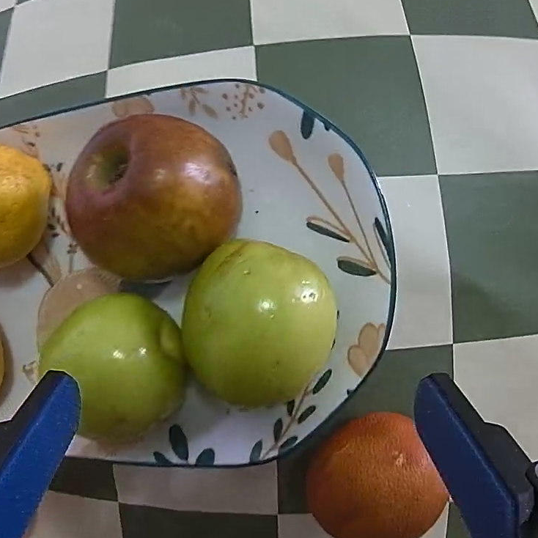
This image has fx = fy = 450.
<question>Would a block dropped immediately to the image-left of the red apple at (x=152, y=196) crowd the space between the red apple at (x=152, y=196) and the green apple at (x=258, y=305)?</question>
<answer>no</answer>
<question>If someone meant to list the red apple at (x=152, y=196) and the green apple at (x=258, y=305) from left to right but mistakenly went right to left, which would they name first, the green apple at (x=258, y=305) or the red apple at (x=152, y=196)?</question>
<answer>the green apple</answer>
